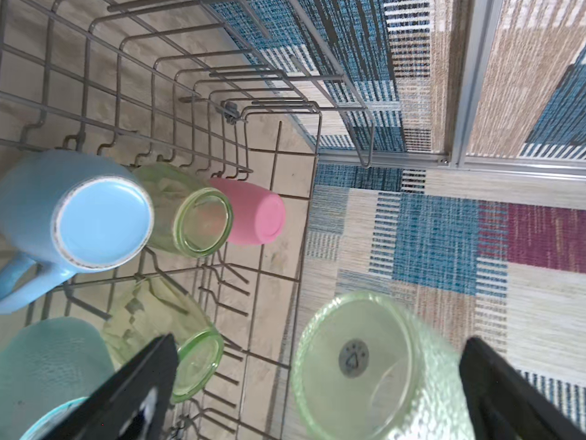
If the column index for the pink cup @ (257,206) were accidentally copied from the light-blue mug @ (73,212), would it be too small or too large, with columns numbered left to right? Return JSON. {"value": "too small"}
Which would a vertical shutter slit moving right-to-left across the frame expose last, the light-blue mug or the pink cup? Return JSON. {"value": "the light-blue mug"}
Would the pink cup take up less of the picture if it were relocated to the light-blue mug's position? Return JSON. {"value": "no"}
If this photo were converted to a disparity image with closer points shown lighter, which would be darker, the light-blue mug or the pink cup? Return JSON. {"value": "the pink cup"}
